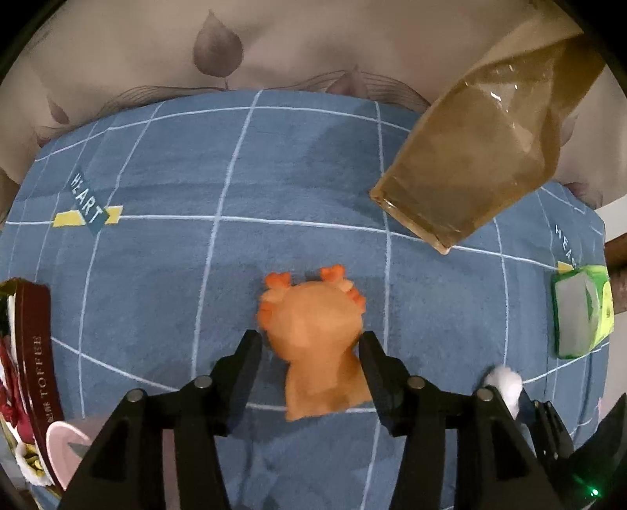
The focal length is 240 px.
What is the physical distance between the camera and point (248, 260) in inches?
6.26

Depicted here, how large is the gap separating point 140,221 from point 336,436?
22.2 cm

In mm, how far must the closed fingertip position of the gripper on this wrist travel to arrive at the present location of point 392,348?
63

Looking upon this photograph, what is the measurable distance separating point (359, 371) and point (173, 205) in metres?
0.177

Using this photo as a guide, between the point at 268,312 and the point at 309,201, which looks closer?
the point at 268,312

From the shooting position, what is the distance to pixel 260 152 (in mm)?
181

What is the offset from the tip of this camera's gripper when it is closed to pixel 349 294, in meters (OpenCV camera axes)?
(0.022, -0.022, 0.001)

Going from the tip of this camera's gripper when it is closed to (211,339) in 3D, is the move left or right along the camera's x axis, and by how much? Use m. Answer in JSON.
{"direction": "left", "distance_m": 0.064}

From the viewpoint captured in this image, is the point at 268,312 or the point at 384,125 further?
the point at 384,125

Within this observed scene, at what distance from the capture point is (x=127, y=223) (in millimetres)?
160

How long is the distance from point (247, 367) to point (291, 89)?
10.51 inches

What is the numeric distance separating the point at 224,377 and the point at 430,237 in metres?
0.168

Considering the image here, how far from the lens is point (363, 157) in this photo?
187 millimetres

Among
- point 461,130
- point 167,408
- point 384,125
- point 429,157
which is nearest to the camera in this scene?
point 167,408

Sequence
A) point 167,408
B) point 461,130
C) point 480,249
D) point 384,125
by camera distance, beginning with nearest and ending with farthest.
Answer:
point 167,408
point 461,130
point 480,249
point 384,125

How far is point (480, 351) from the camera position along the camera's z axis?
0.152 meters

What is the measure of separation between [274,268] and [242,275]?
0.022m

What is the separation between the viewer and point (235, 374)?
81 mm

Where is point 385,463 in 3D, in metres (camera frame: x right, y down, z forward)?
(0.055, 0.141, 0.128)

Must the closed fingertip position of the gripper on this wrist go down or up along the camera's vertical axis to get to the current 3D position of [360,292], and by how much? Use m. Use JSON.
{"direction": "up", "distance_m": 0.020}

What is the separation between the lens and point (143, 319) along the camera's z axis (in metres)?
0.143

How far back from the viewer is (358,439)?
5.23 inches

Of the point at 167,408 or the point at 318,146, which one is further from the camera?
the point at 318,146

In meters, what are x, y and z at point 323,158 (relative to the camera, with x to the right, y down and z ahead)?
(0.011, -0.093, 0.183)

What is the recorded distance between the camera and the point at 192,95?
0.200m

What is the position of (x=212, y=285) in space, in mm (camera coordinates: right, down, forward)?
(-65, 10, 153)

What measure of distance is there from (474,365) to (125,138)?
41.1 cm
